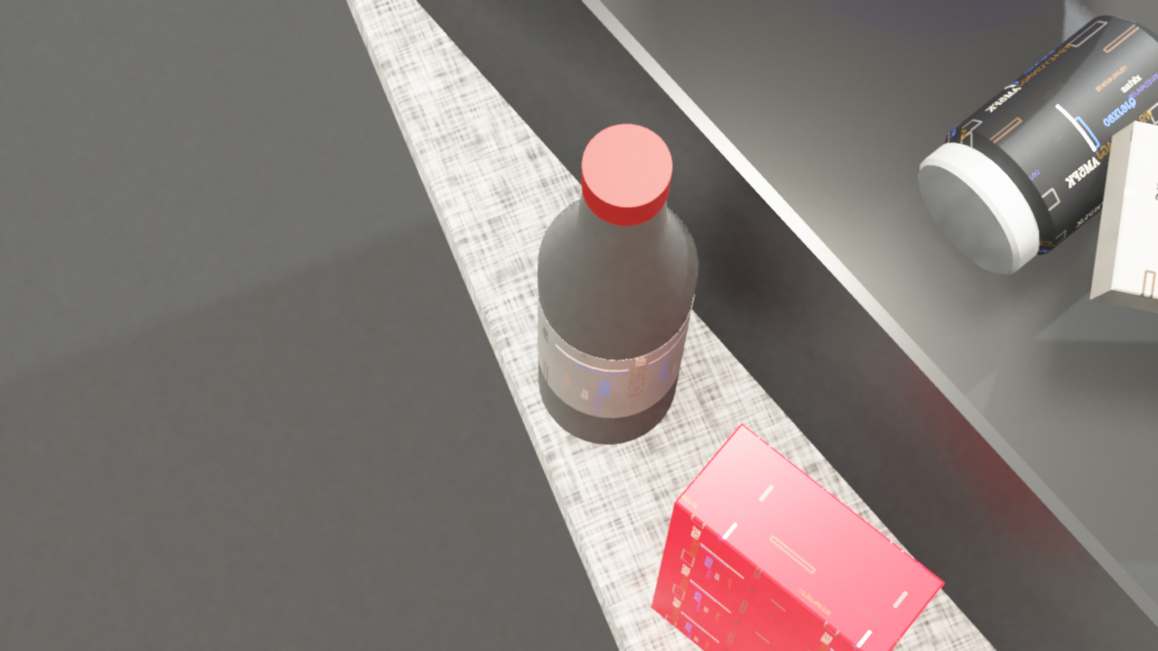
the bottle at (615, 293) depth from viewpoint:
31.3 in.
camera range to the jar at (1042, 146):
36.2 in.
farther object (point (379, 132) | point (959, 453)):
Point (379, 132).
